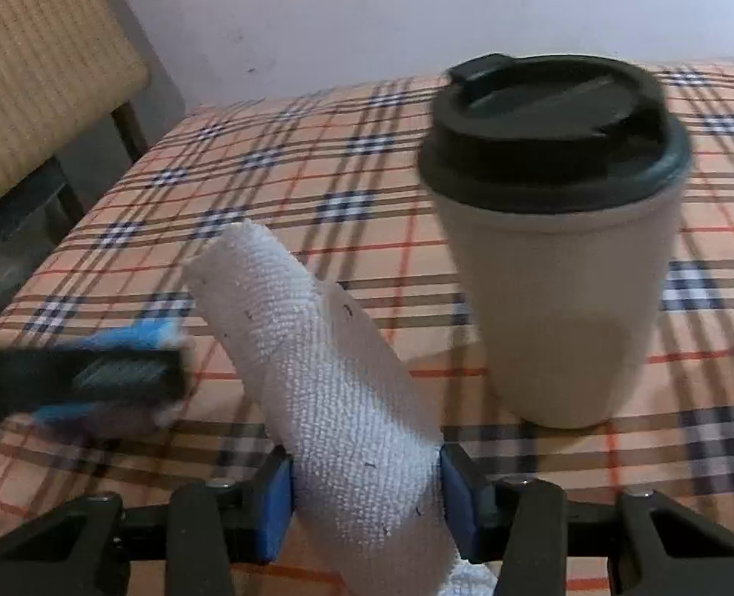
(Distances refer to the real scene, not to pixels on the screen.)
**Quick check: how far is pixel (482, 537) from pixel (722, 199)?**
0.306 m

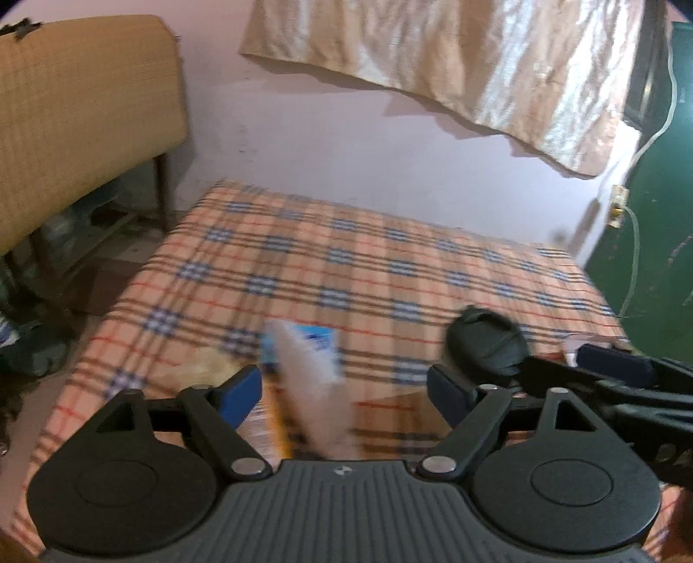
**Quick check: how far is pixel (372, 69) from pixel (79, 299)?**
1.186 m

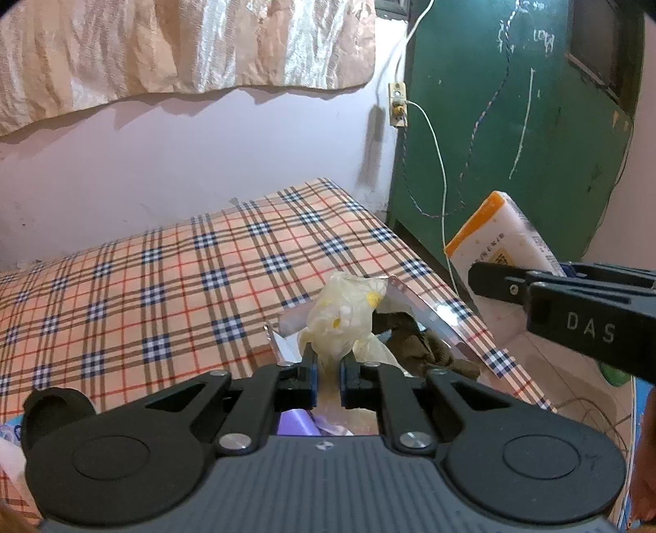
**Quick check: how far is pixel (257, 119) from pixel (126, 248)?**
0.605 m

